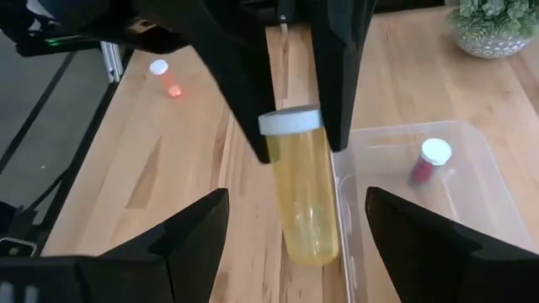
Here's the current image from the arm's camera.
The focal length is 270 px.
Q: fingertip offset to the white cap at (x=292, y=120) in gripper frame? left: 0.4 centimeters, then up: 3.1 centimeters, then forward: 0.2 centimeters
